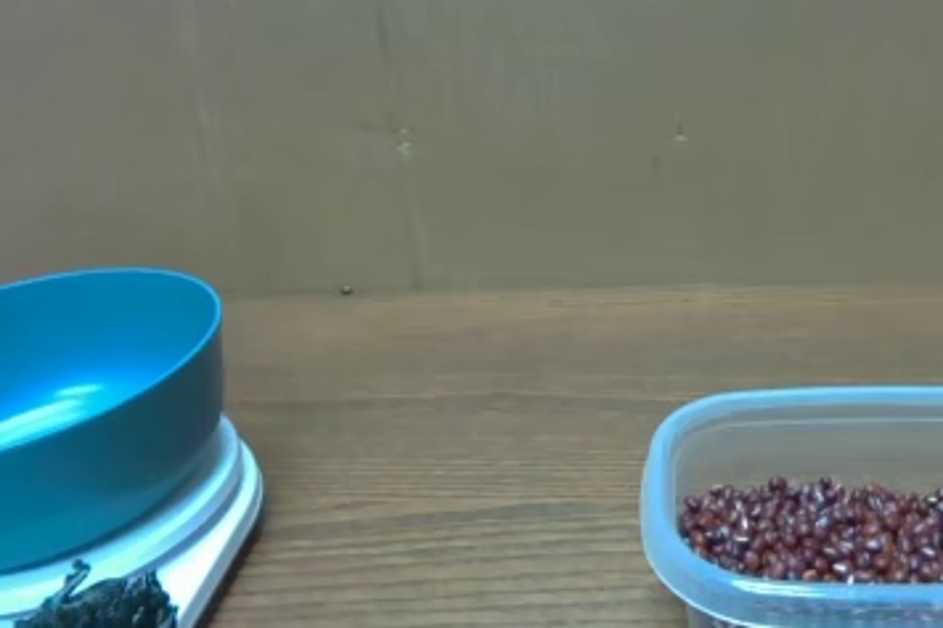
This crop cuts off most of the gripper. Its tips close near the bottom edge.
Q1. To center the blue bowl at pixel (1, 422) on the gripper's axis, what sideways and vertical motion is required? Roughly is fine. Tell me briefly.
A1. You'd move 29 cm left and 15 cm down.

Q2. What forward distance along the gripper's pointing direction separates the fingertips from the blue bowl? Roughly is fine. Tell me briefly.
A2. 28 cm from the fingertips.

